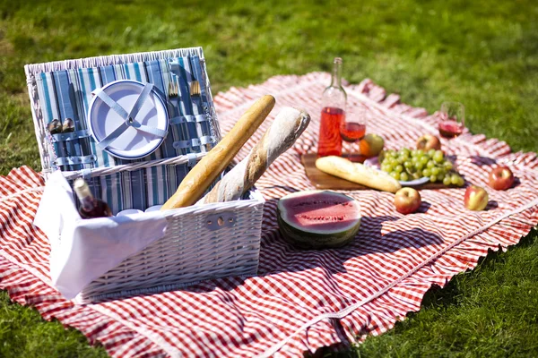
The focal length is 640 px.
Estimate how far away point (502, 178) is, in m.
4.457
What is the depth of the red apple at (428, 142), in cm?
471.5
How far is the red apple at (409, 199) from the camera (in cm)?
408.2
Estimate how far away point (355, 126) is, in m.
4.422
